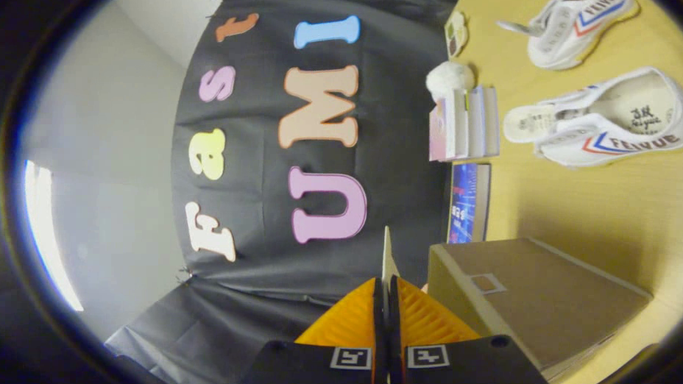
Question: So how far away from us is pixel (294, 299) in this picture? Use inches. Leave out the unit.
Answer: 38.9

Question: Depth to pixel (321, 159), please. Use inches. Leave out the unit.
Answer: 35.4

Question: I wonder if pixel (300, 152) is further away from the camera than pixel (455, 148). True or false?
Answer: true

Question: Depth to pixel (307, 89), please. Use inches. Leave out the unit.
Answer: 34.6

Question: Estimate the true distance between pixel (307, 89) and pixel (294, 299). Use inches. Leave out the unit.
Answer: 40.3

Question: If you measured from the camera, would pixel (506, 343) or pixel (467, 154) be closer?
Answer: pixel (506, 343)

